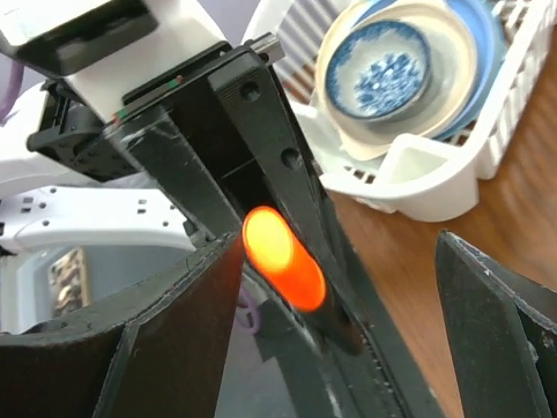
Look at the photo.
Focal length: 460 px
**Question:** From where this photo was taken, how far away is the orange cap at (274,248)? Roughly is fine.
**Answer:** 15 cm

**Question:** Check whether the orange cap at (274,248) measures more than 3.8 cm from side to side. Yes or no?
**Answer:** No

